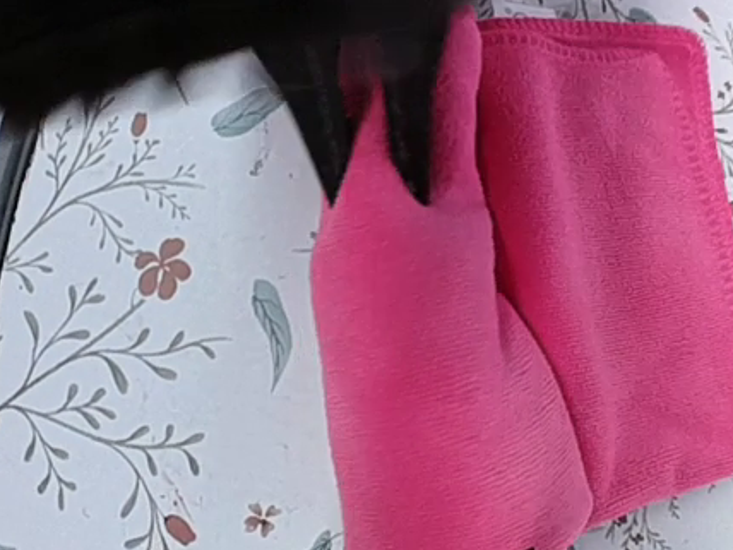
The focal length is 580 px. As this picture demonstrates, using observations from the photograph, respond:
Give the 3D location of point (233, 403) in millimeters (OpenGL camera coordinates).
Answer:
(-39, -38, -165)

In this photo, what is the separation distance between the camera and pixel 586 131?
16.4 centimetres

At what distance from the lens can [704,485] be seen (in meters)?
0.156

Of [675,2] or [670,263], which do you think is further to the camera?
[675,2]

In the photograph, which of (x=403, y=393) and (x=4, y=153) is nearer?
(x=403, y=393)

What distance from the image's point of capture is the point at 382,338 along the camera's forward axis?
11.9 cm

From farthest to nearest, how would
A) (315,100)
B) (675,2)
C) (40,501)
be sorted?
1. (675,2)
2. (40,501)
3. (315,100)

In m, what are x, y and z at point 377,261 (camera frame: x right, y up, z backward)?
(0.002, 0.003, -0.120)

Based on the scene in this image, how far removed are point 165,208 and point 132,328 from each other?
38mm

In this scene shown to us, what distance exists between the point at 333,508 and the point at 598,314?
0.095 m

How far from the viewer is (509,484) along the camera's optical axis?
11.4cm

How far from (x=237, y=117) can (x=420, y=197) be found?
8.1 centimetres

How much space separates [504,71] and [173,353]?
4.99 inches

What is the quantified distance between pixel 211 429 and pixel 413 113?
10.7 centimetres

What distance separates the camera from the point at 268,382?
0.546 ft

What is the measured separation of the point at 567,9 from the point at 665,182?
0.244ft

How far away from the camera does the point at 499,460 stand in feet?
0.378

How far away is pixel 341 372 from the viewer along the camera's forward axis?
0.123m

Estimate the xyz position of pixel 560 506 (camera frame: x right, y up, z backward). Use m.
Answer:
(0.044, -0.051, -0.119)

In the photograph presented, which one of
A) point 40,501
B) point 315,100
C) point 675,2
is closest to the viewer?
point 315,100

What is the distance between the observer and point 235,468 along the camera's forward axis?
162 millimetres

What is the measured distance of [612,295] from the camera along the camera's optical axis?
0.530 ft

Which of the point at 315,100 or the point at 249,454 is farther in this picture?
the point at 249,454
